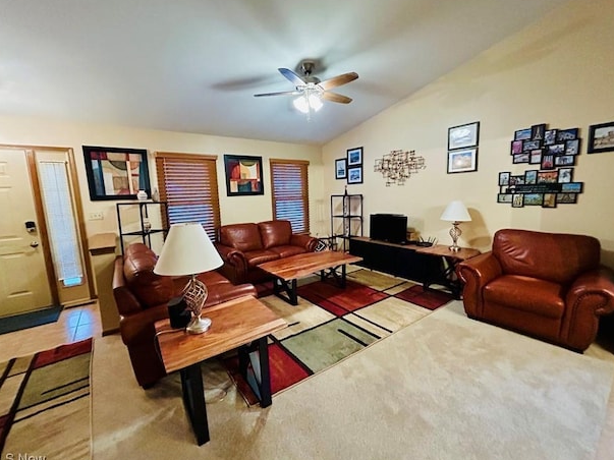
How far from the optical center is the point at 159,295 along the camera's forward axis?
1.98m

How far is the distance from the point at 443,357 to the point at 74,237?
457 centimetres

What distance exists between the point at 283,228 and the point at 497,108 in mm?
3553

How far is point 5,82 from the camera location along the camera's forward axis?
251 cm

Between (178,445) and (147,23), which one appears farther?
(147,23)

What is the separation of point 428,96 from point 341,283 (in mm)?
3009

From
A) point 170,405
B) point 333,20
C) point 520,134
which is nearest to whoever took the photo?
point 170,405

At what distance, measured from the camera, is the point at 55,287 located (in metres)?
3.49

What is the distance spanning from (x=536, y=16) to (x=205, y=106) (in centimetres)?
386

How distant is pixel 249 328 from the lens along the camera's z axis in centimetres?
165

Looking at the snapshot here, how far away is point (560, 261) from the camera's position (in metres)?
2.65

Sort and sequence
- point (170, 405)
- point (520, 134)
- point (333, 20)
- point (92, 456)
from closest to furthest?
1. point (92, 456)
2. point (170, 405)
3. point (333, 20)
4. point (520, 134)

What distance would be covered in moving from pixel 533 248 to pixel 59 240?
225 inches

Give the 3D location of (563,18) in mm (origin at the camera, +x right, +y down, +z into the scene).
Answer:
(2594, -2137, 2631)

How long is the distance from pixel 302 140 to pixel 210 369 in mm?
4394

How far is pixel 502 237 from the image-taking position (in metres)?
3.04

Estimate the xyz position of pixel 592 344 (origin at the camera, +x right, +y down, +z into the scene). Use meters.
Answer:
(2.59, 1.04, 2.38)

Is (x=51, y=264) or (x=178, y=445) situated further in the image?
(x=51, y=264)

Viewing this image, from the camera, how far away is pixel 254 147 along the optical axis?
4.89 m

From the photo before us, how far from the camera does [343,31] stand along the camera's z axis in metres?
2.46

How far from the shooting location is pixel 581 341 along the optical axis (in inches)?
85.9

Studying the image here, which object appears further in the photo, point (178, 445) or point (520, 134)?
point (520, 134)

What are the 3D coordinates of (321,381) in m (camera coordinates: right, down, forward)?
(0.11, 1.15, 2.00)
